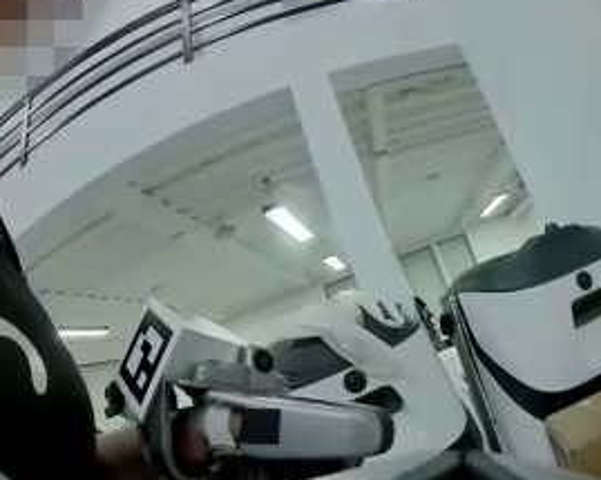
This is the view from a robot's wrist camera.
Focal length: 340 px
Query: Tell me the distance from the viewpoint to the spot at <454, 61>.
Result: About 1.87 meters.
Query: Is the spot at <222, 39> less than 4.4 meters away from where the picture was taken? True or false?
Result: True.
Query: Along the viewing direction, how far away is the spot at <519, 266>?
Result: About 0.76 meters.
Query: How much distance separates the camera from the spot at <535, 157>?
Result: About 1.32 meters.
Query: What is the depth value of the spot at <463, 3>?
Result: About 1.59 meters.
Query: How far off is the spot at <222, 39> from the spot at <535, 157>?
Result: About 2.20 meters.
